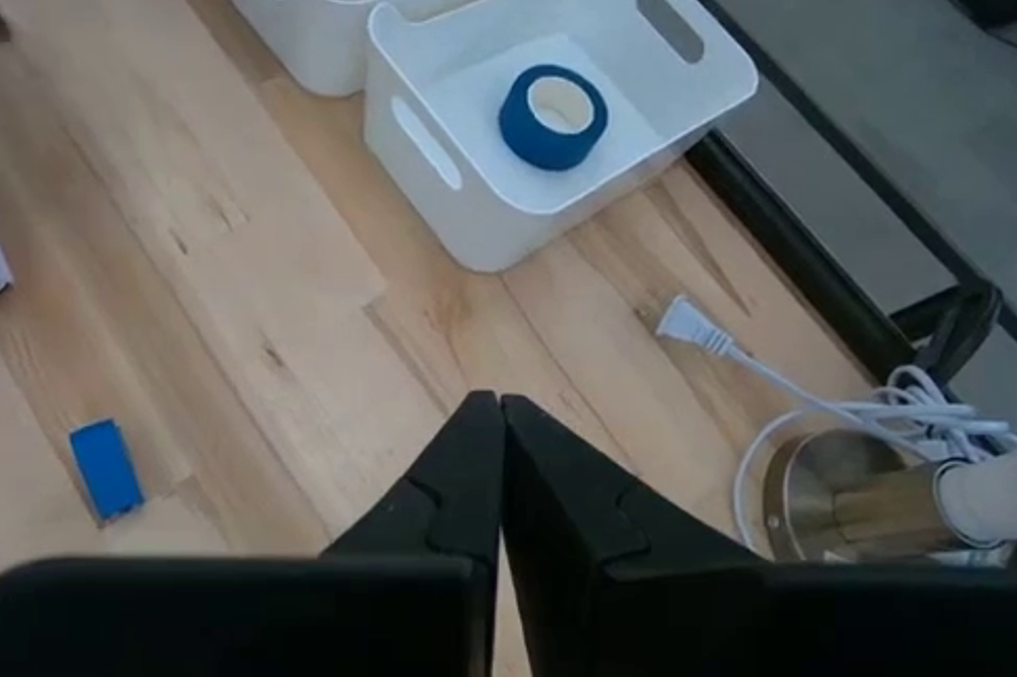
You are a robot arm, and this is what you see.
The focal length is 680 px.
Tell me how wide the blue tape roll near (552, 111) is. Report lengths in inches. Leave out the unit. 2.3
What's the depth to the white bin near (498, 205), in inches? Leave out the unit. 12.3
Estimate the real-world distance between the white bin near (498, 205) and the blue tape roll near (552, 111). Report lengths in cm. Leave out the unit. 12.5
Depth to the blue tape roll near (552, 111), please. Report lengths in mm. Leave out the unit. 408
